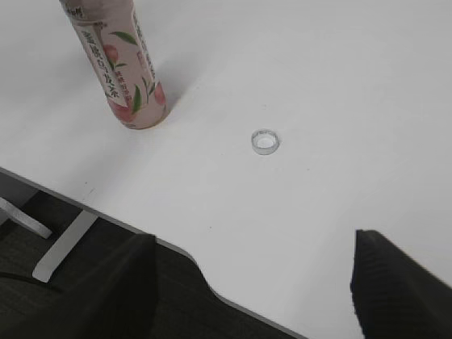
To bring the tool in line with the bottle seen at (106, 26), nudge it left.
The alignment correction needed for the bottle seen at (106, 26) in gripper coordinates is 4.9 inches to the left and 2.0 inches up.
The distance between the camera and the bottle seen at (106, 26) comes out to 13.7 inches.
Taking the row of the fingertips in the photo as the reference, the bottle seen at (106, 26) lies above it.
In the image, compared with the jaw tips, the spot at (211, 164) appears higher.
